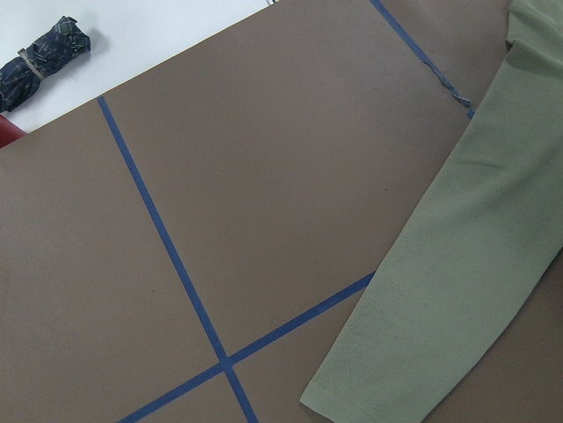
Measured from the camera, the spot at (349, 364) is 434 mm away.
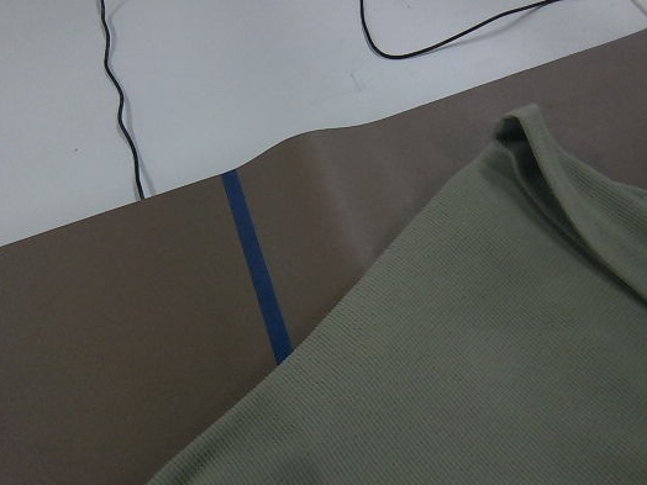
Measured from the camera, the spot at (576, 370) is 275 mm away.
